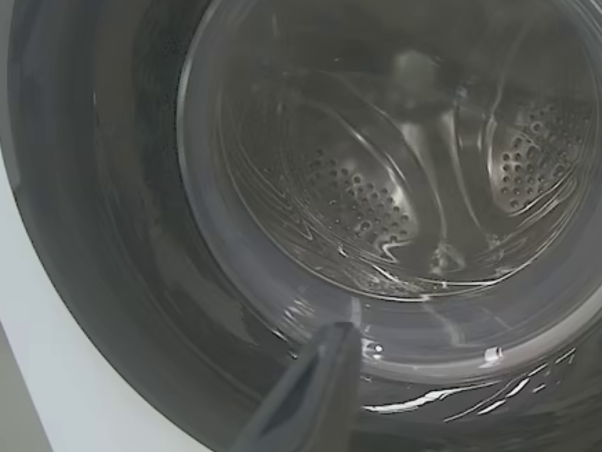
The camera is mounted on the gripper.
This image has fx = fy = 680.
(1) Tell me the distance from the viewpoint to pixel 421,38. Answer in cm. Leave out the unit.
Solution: 43.6
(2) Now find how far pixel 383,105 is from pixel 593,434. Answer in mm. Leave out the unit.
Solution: 279
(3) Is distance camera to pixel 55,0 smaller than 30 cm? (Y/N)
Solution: N.
